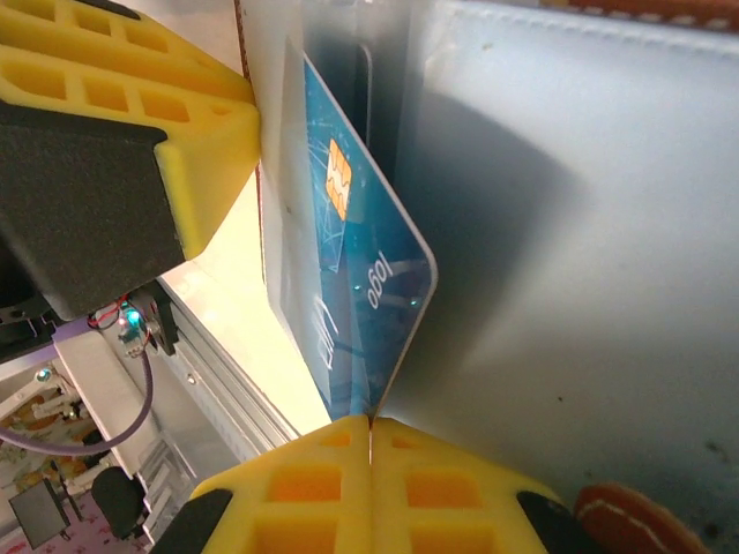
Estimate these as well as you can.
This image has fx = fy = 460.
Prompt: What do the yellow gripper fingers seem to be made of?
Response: They seem to be made of molded or printed plastic.

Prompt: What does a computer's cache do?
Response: It keeps frequently used data close at hand so it can be accessed faster.

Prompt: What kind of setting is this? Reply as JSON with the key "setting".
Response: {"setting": "indoor robot workspace"}

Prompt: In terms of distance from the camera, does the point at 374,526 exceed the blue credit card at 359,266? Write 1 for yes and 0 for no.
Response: 0

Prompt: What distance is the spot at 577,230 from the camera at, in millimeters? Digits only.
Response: 76

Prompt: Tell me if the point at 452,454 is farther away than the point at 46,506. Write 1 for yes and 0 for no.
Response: 0

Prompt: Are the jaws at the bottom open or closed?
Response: The jaws are closed, with their tips pressed together.

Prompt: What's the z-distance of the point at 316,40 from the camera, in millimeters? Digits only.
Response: 104

